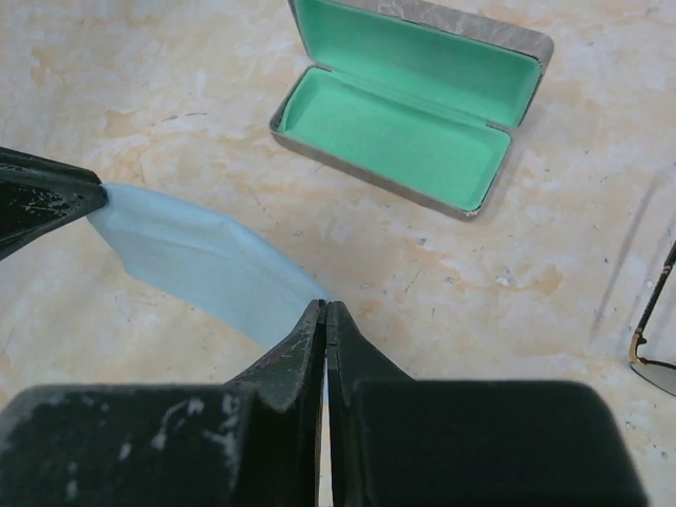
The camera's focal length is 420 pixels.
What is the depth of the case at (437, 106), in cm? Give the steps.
Physical span ≈ 15.5 cm
Endpoints: (306, 69), (512, 128)
Span in pixels = sqrt((512 - 306)^2 + (128 - 69)^2) = 214 px
Distance from the camera = focal length * physical span / span in pixels = 420 * 15.5 / 214 = 30.4 cm
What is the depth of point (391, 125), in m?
0.300
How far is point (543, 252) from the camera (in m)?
0.259
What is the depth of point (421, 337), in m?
0.255
